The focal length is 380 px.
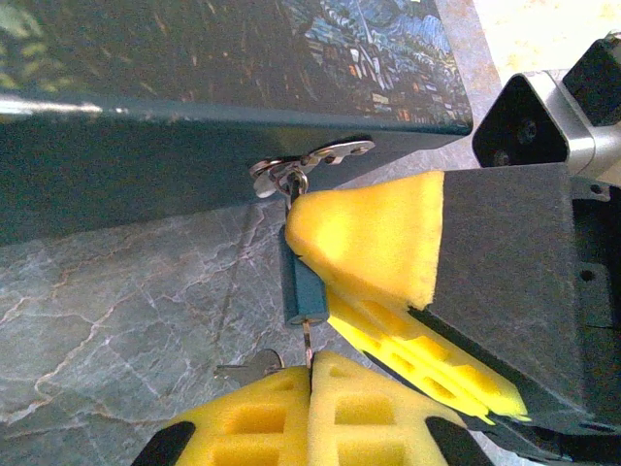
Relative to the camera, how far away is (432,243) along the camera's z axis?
8.2 cm

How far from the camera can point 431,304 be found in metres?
0.076

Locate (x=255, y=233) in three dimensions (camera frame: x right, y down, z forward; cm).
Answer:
(-2.0, 0.0, 15.4)

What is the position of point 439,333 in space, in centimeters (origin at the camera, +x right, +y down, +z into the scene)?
(2.7, 2.0, 7.8)

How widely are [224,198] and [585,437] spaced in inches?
4.59

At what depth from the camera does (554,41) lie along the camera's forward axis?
0.580 meters

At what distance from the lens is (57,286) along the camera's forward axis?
0.100m

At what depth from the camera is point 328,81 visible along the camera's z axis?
8.6 centimetres

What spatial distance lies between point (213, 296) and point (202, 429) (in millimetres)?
74

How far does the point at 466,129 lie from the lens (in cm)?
14.0

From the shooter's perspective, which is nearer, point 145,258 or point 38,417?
point 38,417

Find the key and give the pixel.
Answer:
(307, 342)

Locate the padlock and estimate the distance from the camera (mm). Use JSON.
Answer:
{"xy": [301, 291], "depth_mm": 90}

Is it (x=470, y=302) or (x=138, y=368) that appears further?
(x=138, y=368)

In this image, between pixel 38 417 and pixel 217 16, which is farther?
pixel 38 417

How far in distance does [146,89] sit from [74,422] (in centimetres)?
8.7

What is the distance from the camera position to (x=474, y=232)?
3.29 inches

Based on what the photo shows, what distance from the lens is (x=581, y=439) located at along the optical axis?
0.299ft
